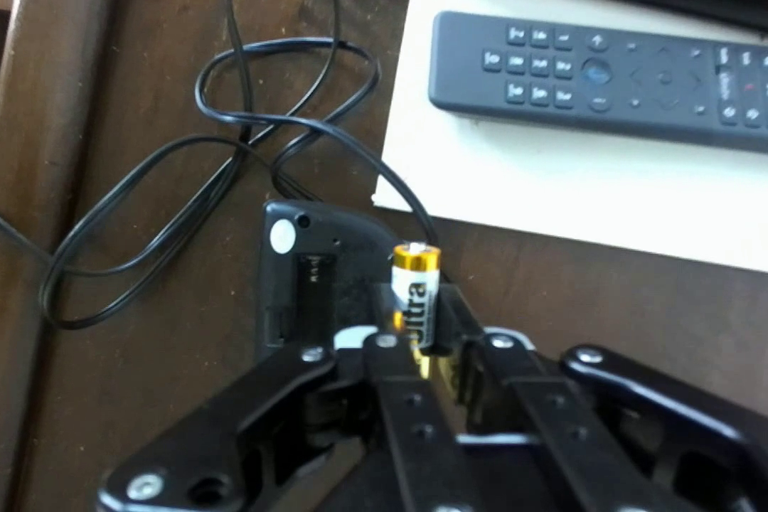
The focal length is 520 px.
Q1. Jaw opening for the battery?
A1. Somewhere near 0.5 inches.

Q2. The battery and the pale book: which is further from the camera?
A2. The farther one is the pale book.

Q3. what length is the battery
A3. 1.1 inches or so.

